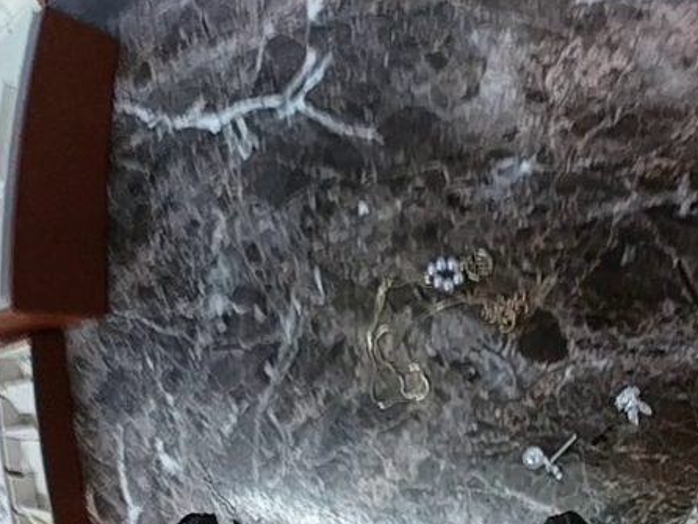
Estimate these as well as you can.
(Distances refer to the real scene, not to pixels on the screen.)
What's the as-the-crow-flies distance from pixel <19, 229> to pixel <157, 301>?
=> roughly 7.7 cm
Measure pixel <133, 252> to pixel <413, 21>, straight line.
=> roughly 17.1 cm
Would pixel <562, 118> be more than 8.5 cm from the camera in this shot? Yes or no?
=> yes
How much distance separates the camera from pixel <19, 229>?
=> roughly 22.2 cm
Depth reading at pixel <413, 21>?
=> roughly 19.5 cm
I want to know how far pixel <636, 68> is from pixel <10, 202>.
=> roughly 26.7 cm
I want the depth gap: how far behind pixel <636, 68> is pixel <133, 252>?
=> roughly 10.4 cm
